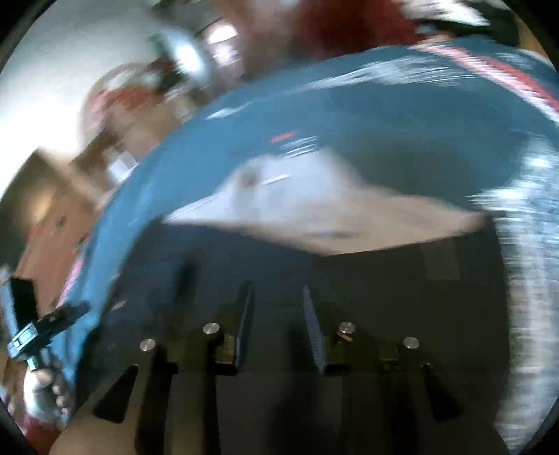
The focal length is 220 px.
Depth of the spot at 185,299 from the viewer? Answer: The depth is 212 millimeters.
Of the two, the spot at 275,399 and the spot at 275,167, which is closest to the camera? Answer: Going with the spot at 275,399.
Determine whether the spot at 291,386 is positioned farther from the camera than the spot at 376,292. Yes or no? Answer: No
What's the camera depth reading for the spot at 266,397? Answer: The spot at 266,397 sits about 119 millimeters away.
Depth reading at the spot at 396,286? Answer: It's about 136 millimeters away.
